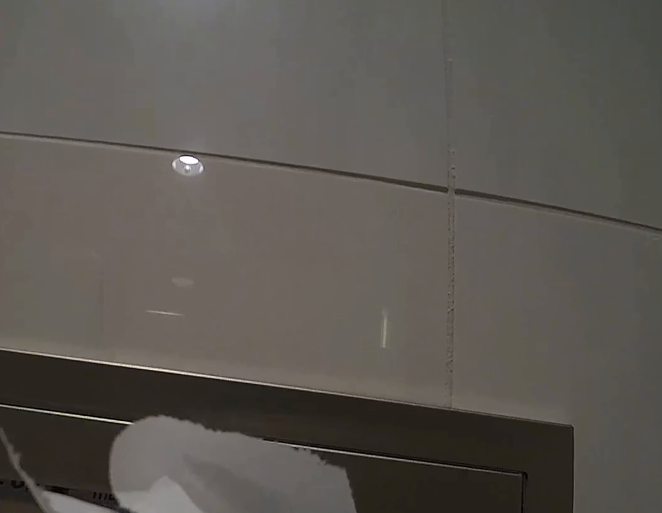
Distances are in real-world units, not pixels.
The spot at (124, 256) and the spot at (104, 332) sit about 4cm from each other.
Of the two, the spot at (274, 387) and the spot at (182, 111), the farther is the spot at (182, 111).
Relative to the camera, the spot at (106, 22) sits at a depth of 36cm.
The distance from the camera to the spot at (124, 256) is 29cm.
